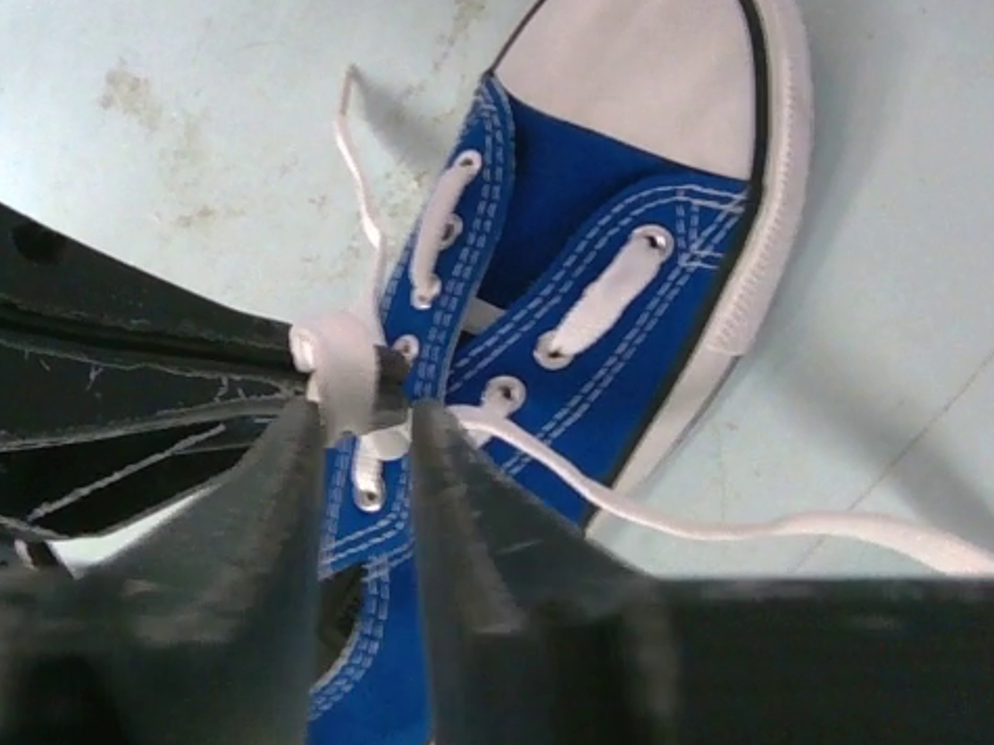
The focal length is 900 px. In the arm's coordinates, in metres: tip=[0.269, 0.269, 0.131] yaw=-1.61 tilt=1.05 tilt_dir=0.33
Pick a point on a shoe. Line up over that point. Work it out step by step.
Shoe: at (578, 294)
Spot straight below the gripper: (363, 414)
Offset right in the image ≈ 0.010 m
Offset up in the image ≈ 0.024 m
Image right, in the arm's axes = (cos(yaw), sin(yaw)) = (cos(-1.61), sin(-1.61)) = (-0.039, -0.999)
Image up, in the arm's axes = (-sin(yaw), cos(yaw)) = (0.999, -0.039)
Move = offset right × image right + offset up × image up = 0.010 × (-0.039, -0.999) + 0.024 × (0.999, -0.039) = (0.024, -0.011) m
New position = tip + move = (0.269, 0.269) + (0.024, -0.011) = (0.293, 0.258) m
Length of the move = √(0.024² + (-0.011)²) = 0.026 m
Lined up to begin with (within 0.02 m)? 0.026 ≥ 0.02, so no
